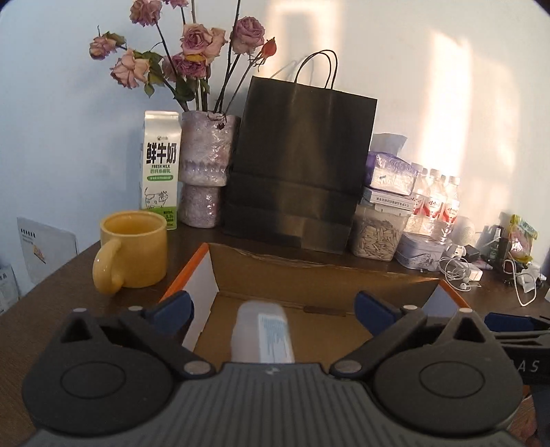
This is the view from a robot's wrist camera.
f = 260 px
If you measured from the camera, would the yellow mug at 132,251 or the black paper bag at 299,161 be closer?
The yellow mug.
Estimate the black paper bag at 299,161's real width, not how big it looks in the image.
Roughly 250 millimetres.
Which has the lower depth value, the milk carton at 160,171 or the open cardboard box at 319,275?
The open cardboard box.
